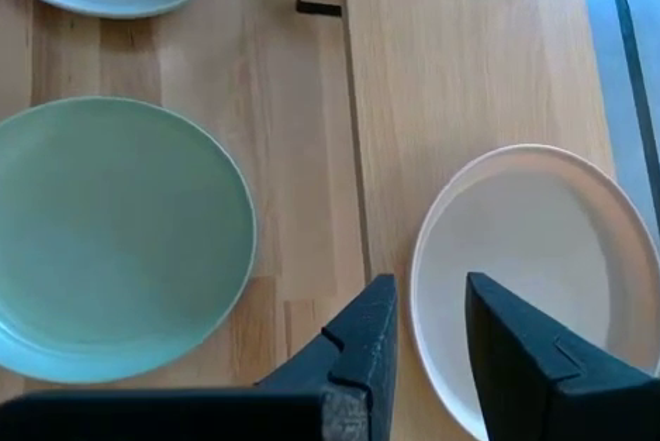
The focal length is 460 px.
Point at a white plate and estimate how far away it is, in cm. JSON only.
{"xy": [534, 221], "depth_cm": 30.3}
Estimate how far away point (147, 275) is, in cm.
34.0
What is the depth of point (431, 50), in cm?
29.8
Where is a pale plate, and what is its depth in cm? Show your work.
Pixel: (93, 212)
Endpoints: (94, 97), (94, 381)
Size in the image = 381 - 97 = 284 px
Physical size ≈ 19.7 cm
Distance = focal length * physical size / size in the image = 460 * 19.7 / 284 = 31.9 cm
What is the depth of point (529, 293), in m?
0.29
